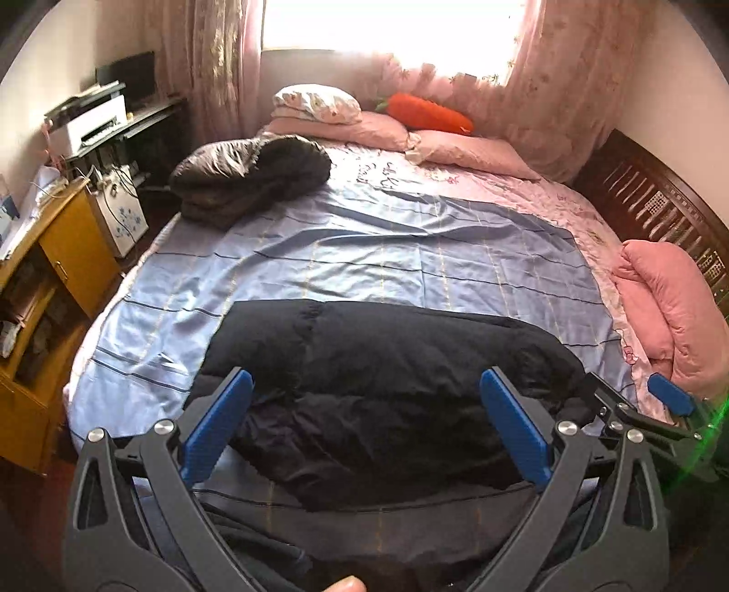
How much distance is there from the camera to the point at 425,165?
1157 mm

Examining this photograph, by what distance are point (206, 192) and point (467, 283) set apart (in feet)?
2.442

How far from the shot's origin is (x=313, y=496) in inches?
10.40

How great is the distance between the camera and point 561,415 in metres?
0.325

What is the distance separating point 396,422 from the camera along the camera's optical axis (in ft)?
1.006

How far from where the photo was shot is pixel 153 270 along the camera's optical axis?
56.6 centimetres

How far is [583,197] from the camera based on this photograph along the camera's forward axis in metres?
1.390

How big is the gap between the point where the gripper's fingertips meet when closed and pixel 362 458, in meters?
0.224

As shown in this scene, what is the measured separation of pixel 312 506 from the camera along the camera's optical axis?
0.878ft

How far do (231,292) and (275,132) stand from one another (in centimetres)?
101.8

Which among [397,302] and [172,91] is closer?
[397,302]

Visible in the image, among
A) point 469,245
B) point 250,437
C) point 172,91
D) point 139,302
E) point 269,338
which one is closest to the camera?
point 250,437

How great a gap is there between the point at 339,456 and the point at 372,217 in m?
0.649

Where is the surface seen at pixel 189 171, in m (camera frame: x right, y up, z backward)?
(-0.484, 0.330, -0.614)

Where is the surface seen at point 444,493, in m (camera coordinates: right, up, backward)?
(0.126, -0.322, -0.345)

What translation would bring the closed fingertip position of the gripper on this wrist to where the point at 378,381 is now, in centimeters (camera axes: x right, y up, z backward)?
(1.8, -7.6, -20.0)

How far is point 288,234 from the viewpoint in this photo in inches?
27.25

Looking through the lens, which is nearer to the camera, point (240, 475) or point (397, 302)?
point (240, 475)

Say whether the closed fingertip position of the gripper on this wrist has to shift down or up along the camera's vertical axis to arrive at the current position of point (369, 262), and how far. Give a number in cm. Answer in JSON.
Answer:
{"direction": "up", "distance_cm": 10.2}

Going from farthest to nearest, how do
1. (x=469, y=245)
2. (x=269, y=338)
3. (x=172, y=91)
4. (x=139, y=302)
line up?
(x=172, y=91)
(x=469, y=245)
(x=139, y=302)
(x=269, y=338)

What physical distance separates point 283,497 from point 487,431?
304mm

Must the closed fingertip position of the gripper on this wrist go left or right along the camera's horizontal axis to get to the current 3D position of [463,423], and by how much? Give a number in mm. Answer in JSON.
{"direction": "right", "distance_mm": 124}

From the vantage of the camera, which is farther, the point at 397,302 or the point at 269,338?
the point at 397,302

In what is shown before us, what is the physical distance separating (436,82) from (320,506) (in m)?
1.837

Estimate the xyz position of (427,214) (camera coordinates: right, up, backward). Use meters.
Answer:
(0.200, 0.244, -0.860)

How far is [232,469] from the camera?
326 mm

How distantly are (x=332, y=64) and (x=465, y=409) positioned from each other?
1.747 meters
